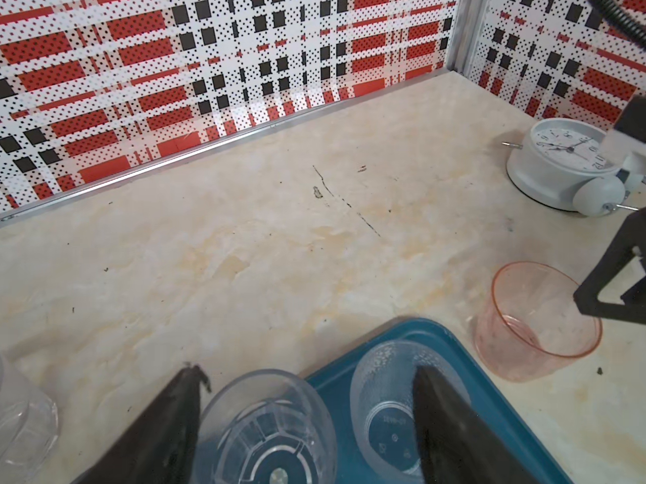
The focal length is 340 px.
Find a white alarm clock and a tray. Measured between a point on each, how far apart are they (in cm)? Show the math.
White alarm clock: pixel (560, 171), depth ≈ 39.6 cm
Tray: pixel (351, 474), depth ≈ 25.3 cm
Gap across the image ≈ 34.2 cm
Depth gap = 39.6 - 25.3 = 14.3 cm
Distance = √(gap across the image² + depth gap²) = √(34.2² + 14.3²) = 37.1 cm
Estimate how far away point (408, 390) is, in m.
0.278
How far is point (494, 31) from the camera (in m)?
0.631
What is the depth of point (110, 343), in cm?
33.0
